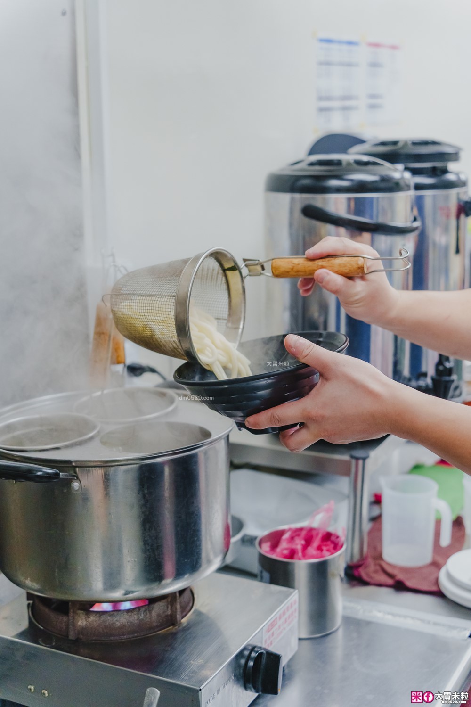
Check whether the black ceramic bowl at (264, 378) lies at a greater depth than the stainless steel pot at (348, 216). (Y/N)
N.
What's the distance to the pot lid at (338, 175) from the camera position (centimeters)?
174.7 centimeters.
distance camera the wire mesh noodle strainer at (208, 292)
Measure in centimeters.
145.2 centimeters.
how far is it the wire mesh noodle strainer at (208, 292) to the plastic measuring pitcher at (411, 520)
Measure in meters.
0.577 meters.
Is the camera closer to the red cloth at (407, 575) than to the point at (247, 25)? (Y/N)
Y.
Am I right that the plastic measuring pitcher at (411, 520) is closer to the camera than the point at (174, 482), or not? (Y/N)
N.
